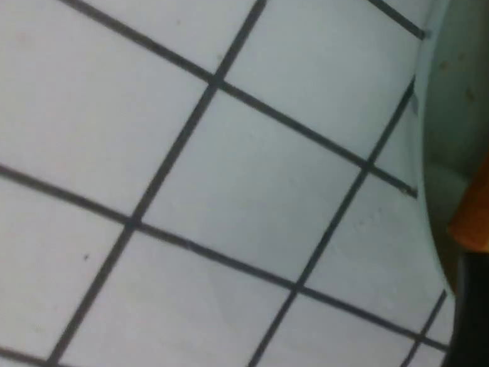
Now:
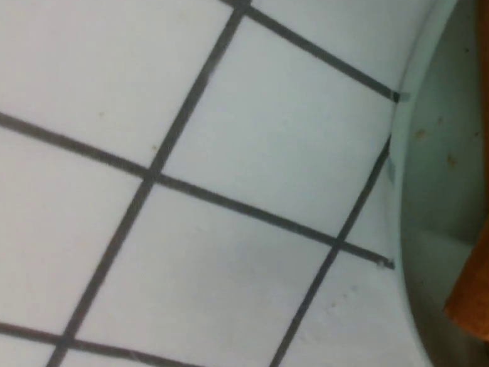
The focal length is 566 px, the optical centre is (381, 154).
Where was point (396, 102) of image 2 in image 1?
[421, 39]
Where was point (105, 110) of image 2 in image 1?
[181, 19]
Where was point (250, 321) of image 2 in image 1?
[289, 226]
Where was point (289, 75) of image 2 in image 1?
[333, 6]
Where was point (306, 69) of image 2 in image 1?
[348, 2]
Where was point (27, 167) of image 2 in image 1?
[114, 61]
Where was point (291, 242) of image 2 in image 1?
[328, 158]
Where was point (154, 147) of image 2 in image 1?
[219, 56]
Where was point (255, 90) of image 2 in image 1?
[304, 16]
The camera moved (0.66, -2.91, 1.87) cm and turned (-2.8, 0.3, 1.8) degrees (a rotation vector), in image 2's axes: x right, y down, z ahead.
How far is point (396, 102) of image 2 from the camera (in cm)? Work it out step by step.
In image 1: (421, 39)
Lens distortion: small
Without the rotation = (421, 39) rotated by (2.8, -0.3, -1.8) degrees = (414, 9)
Shift in y = 9 - 102 = -93 px
Pixels from centre = 9 - 154 = -145 px
Depth = (focal length * move down - pixels from centre * move ahead) / shift = (566 * (-2.91) - (-145) * 1.87) / (-93) = (-1647.06 - (-271.15)) / (-93) = -1375.91 / (-93) = 14.8 cm
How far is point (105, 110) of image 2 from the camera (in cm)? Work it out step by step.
In image 1: (181, 19)
Lens distortion: small
Without the rotation = (181, 19) rotated by (2.8, -0.3, -1.8) degrees = (170, -4)
Shift in y = -4 - 110 = -114 px
Pixels from centre = -4 - 154 = -158 px
Depth = (focal length * move down - pixels from centre * move ahead) / shift = (566 * (-2.91) - (-158) * 1.87) / (-114) = (-1647.06 - (-295.46)) / (-114) = -1351.6 / (-114) = 11.9 cm
